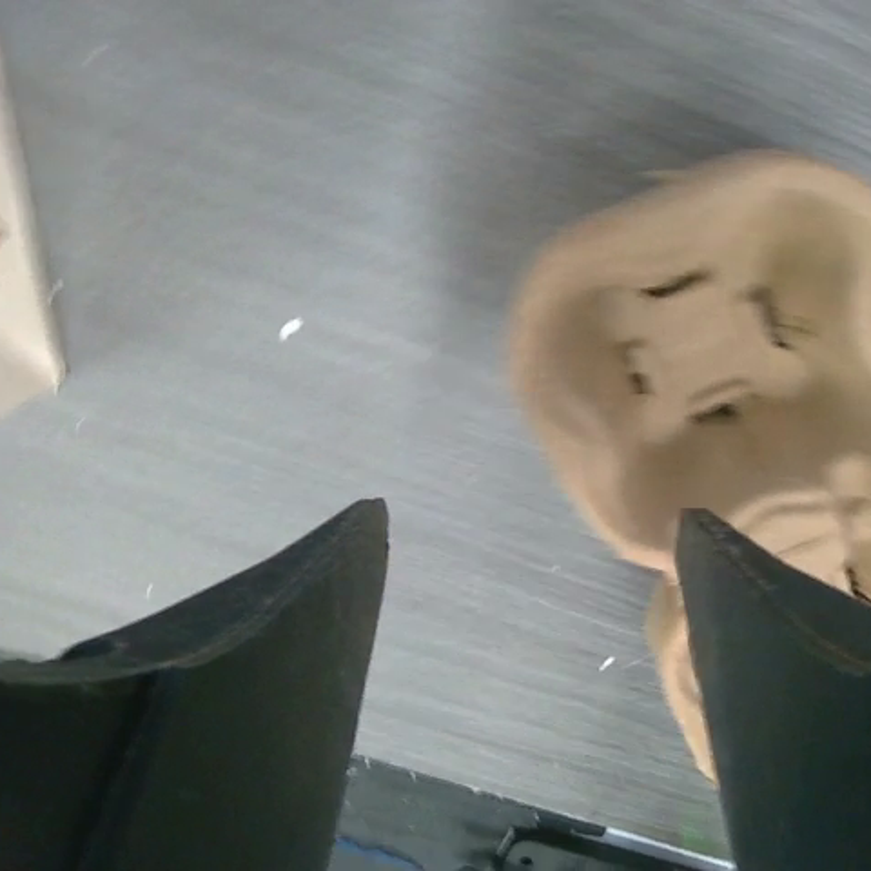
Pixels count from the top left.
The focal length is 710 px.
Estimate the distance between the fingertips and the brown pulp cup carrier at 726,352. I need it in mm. 105 mm
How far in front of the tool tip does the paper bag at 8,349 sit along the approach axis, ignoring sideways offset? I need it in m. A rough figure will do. 0.09 m
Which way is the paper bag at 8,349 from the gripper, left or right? Left
